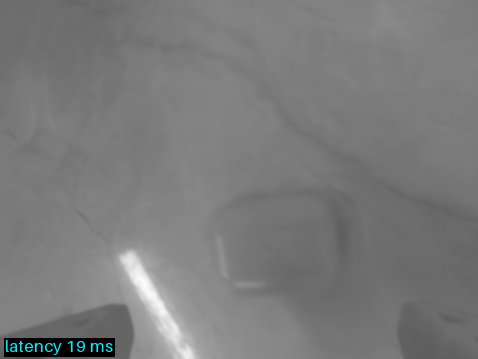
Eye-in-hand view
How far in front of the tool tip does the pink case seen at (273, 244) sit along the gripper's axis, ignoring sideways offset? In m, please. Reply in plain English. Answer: 0.048 metres from the fingertips.
